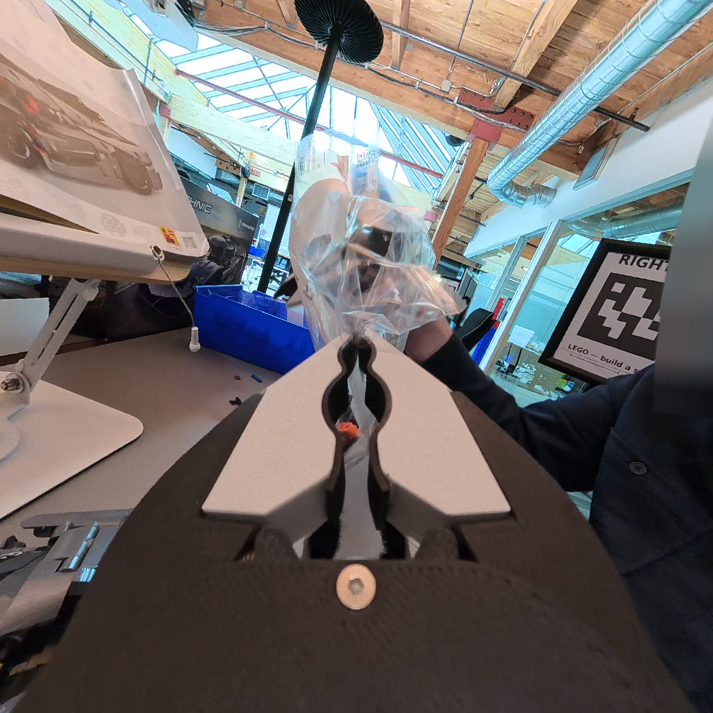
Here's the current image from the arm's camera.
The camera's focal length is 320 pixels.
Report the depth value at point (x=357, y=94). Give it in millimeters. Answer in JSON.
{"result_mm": 3946}
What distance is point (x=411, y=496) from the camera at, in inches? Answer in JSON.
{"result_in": 2.6}
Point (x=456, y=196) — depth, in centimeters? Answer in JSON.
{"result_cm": 396.2}
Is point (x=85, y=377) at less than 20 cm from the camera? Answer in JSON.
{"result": false}
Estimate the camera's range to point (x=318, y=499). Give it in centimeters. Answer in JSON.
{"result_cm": 6.8}
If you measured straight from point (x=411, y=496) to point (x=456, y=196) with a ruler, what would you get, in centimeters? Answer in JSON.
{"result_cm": 453.5}
